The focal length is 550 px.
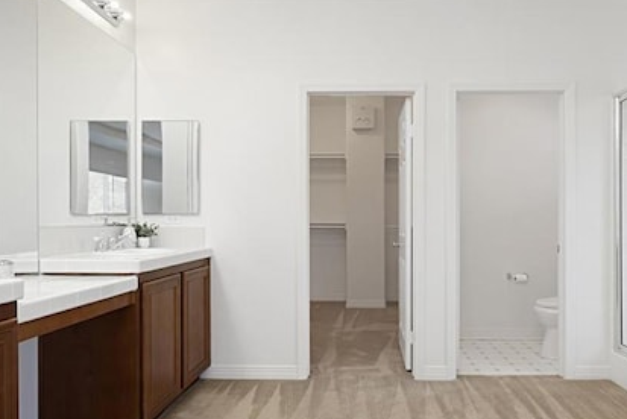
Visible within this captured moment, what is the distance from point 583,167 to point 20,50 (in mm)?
3207

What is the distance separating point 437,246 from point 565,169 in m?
0.99

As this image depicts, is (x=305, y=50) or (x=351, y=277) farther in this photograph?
(x=351, y=277)

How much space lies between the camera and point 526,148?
472 cm

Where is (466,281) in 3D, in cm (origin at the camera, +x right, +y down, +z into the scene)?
(135, 64, 470)

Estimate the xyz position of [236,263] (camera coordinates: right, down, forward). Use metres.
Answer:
(-0.51, 0.36, 3.67)

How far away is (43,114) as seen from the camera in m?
2.66

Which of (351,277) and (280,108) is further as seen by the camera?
(351,277)

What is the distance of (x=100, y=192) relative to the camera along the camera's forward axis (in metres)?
3.29

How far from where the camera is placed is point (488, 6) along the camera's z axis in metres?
3.58

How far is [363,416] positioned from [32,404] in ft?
5.14

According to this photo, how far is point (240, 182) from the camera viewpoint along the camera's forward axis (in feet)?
12.1

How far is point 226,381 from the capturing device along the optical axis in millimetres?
3547

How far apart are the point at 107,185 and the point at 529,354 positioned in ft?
10.6

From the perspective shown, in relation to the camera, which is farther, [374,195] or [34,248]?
[374,195]

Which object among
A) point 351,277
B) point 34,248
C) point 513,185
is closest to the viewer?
point 34,248

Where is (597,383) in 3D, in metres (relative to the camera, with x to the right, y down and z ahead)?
(1.81, 1.11, 3.32)

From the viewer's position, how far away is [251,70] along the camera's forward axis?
12.1 ft

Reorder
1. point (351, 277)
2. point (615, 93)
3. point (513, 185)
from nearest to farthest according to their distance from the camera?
point (615, 93)
point (513, 185)
point (351, 277)

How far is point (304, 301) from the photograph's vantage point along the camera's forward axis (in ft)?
11.9

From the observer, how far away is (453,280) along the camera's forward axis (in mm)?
3532

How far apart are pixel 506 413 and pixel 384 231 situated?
3801mm

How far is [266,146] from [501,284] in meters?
2.46
